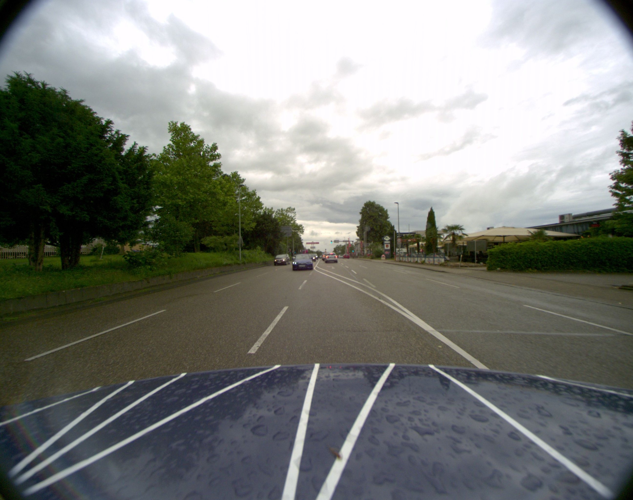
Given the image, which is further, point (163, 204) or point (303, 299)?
point (163, 204)

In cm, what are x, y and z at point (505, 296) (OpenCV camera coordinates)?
(714, 166, 845)

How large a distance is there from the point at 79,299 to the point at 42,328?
2339 mm

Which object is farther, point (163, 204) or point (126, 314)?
point (163, 204)

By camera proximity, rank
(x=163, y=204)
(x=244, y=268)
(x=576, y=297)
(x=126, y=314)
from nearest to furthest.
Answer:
(x=126, y=314) < (x=576, y=297) < (x=163, y=204) < (x=244, y=268)

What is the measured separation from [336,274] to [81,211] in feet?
44.0

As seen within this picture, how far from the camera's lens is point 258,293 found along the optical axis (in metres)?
9.42

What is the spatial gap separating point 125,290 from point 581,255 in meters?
25.8

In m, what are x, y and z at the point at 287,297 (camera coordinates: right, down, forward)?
(-1.16, 1.70, 8.42)

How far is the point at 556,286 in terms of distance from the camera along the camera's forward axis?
33.2 ft

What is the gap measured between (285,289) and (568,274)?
1845cm

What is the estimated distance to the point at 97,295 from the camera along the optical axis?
8463 mm

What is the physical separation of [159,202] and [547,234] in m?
29.5

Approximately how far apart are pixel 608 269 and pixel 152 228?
96.6 feet

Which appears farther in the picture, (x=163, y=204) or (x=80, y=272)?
(x=163, y=204)

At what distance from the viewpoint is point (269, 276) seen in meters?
16.4

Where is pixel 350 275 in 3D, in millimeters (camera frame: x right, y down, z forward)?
(2289, 1590, 15777)

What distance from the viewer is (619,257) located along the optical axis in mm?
14156

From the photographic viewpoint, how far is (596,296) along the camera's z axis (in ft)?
26.9

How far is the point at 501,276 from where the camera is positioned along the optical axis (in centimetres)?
1370

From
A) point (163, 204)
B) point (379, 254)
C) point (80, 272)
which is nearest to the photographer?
point (80, 272)

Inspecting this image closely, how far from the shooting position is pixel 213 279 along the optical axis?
52.5 ft

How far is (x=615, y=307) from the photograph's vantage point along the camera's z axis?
22.6 ft
